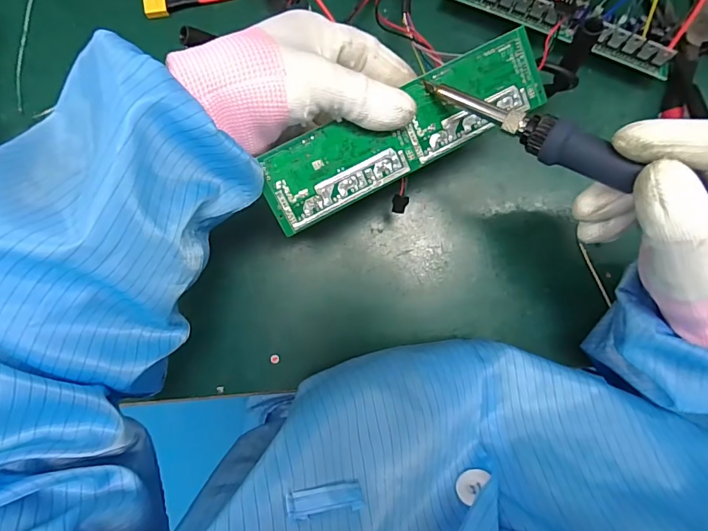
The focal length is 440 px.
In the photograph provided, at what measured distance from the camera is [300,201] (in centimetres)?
23.9

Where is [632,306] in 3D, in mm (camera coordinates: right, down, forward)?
(162, 24, 258)

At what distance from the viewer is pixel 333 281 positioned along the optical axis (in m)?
0.34

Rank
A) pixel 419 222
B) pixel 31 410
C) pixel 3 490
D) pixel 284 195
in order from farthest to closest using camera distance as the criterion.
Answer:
pixel 419 222 → pixel 284 195 → pixel 31 410 → pixel 3 490

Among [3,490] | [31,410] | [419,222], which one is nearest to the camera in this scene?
[3,490]

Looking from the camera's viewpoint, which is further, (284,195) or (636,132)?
(284,195)

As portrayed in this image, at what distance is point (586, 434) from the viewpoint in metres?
0.26

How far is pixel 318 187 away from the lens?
24.1 centimetres

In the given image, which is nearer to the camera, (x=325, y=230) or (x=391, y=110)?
(x=391, y=110)

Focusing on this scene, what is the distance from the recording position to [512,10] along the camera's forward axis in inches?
12.66

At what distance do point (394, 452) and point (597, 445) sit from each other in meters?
0.13

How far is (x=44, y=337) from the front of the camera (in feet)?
0.62

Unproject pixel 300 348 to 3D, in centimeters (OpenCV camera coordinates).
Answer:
(-4.2, 6.4, 33.7)

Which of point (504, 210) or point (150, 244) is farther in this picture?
point (504, 210)

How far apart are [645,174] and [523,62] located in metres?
0.11

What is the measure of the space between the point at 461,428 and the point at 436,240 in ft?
0.47

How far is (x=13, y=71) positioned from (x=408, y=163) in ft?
1.09

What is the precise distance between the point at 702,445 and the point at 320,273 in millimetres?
258

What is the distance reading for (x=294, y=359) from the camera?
1.104 feet

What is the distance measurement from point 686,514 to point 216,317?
1.008 ft

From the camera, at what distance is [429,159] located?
0.25 metres

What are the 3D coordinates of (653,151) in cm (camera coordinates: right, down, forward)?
(12.7, -4.9, 18.7)

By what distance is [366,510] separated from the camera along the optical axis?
0.634ft
